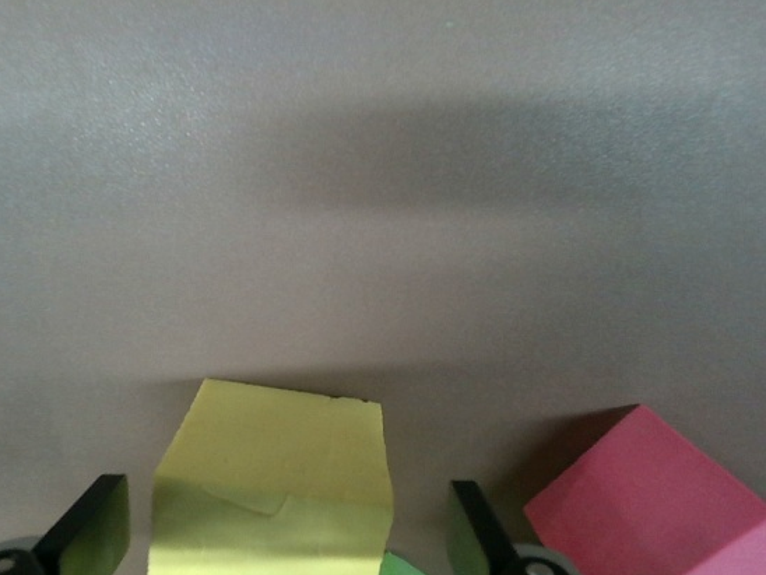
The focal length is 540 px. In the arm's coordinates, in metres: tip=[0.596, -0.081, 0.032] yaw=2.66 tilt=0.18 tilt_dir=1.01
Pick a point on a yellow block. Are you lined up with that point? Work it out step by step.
Yellow block: at (270, 507)
Going straight down, the gripper lands at: (289, 507)
Offset right in the image ≈ -0.002 m
Offset up in the image ≈ 0.017 m
Image right, in the arm's axes = (cos(yaw), sin(yaw)) = (cos(2.66), sin(2.66)) = (-0.886, 0.463)
Image up, in the arm's axes = (-sin(yaw), cos(yaw)) = (-0.463, -0.886)
Move = offset right × image right + offset up × image up = -0.002 × (-0.886, 0.463) + 0.017 × (-0.463, -0.886) = (-0.006, -0.016) m
Target = tip + move = (0.596, -0.081) + (-0.006, -0.016) = (0.590, -0.097) m
Length of the move = √((-0.006)² + (-0.016)²) = 0.017 m
Lined up (within 0.02 m)? 0.017 < 0.02, so yes
